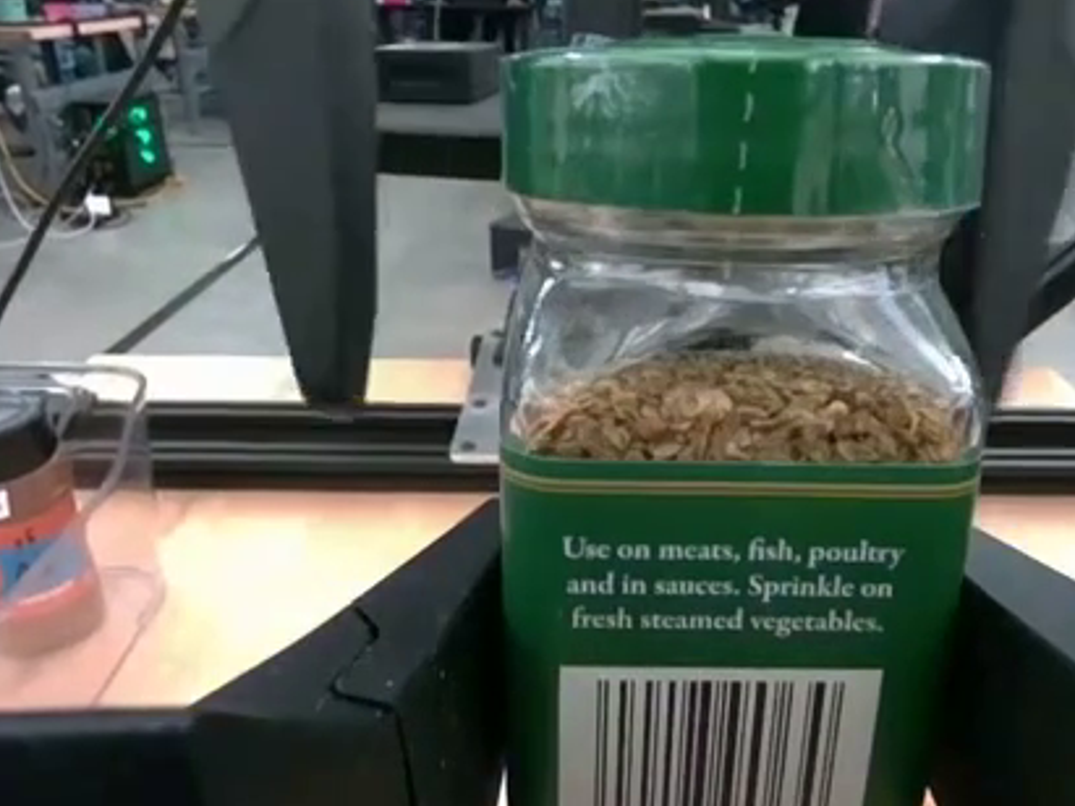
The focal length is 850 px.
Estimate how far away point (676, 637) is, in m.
0.074
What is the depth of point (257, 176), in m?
0.085
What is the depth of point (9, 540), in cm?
33.9
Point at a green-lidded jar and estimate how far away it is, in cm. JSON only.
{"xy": [741, 454], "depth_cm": 7.0}
